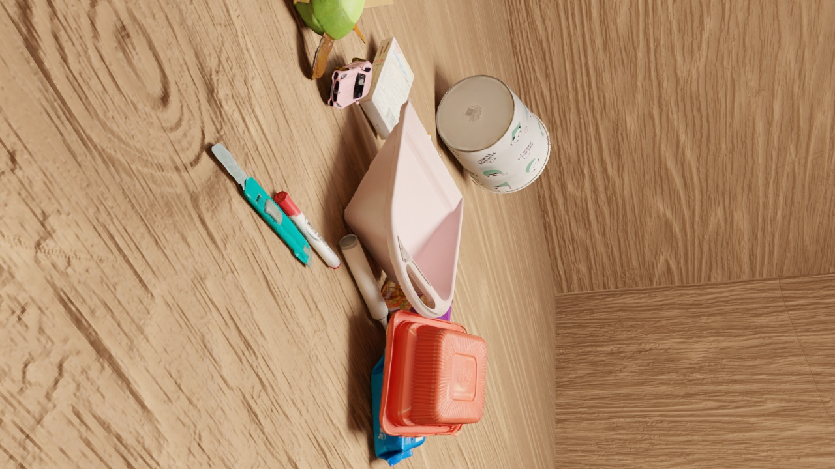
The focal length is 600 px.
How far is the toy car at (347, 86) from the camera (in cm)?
82.8
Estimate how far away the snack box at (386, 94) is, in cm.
97.6
